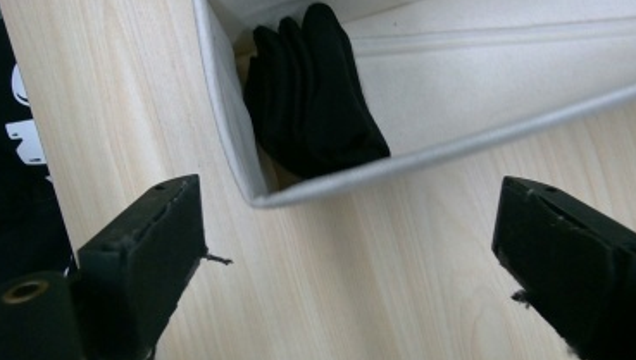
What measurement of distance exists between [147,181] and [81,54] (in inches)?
3.78

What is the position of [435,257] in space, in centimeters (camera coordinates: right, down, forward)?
(8.1, 5.3, 25.9)

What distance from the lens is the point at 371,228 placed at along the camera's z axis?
0.257 m

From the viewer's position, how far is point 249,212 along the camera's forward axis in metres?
0.252

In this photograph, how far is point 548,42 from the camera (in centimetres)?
25.7

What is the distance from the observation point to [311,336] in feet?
0.836

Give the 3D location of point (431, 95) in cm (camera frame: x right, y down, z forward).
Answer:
(7.8, -5.8, 25.5)

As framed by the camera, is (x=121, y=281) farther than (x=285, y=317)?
No

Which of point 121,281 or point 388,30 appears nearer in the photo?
point 121,281

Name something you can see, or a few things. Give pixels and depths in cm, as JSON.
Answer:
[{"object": "black glove", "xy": [316, 90], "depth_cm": 22.6}]

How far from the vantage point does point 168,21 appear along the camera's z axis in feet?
0.813

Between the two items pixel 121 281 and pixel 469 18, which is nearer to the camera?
pixel 121 281

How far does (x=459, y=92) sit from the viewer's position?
0.838ft

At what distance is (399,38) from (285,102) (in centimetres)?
9.3

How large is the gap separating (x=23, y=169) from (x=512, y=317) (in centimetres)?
39.5

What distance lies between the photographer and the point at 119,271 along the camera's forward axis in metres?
0.064

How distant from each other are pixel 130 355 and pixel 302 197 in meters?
0.090

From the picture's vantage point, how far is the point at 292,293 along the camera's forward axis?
25.4cm
